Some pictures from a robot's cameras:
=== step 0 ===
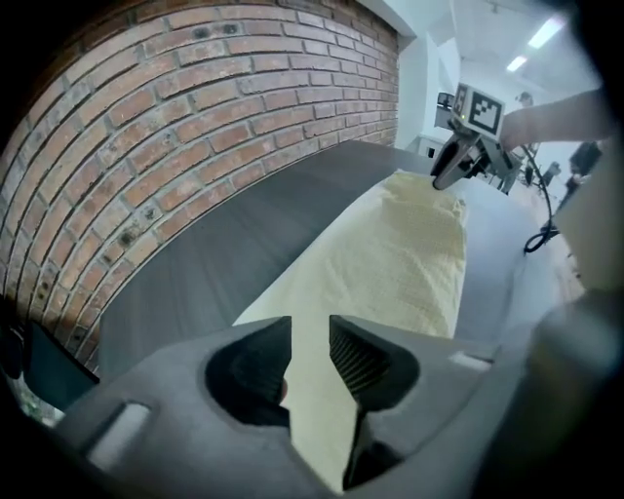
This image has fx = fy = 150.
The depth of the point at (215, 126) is 26.1 centimeters.
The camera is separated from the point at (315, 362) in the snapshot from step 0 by 12.9 centimeters.
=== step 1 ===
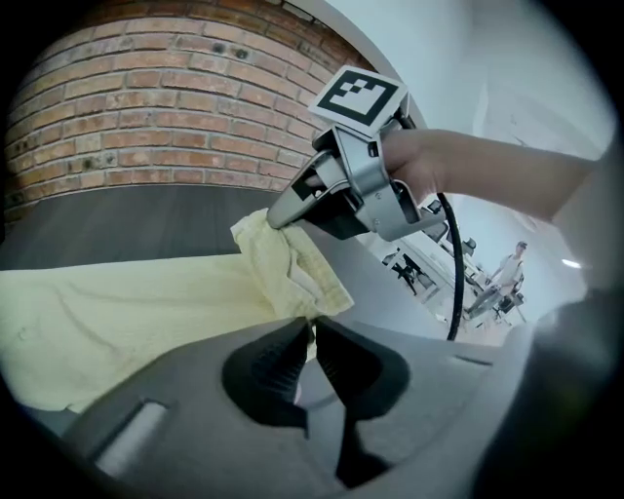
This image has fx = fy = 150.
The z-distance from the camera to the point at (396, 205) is 11.1 centimeters.
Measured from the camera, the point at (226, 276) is 21.1 centimeters away.
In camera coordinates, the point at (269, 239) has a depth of 15.9 centimeters.
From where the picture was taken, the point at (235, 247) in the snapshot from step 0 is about 25.6 centimeters away.
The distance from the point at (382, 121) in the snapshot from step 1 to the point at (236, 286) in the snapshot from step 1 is 25.6 centimeters.
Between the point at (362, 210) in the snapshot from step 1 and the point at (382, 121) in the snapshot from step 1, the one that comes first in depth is the point at (382, 121) in the snapshot from step 1.
